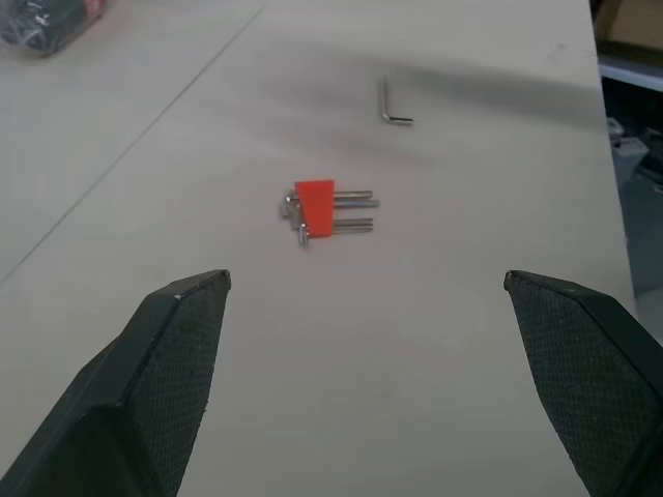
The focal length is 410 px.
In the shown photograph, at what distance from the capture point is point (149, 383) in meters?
0.06

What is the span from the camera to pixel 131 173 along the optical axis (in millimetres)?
322

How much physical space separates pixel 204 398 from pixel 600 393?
0.244 ft

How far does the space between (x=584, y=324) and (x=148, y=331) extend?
7.7cm

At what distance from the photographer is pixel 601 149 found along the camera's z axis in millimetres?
362

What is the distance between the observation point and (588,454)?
0.232ft

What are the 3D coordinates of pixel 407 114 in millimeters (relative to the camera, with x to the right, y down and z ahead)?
(70, -123, 370)

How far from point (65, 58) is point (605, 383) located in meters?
0.53

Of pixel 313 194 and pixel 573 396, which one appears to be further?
pixel 313 194

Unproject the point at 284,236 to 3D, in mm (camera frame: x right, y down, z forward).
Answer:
(-32, -9, 283)

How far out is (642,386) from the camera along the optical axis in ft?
0.20

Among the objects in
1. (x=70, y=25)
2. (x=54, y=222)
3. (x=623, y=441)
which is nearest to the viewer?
(x=623, y=441)

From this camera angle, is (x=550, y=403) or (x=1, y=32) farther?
(x=1, y=32)

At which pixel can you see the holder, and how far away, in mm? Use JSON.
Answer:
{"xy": [314, 209], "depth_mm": 289}

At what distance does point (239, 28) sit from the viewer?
46.9 centimetres

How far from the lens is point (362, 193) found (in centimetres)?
30.6

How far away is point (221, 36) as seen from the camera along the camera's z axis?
45.6 cm

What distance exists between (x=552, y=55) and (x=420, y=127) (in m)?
0.23
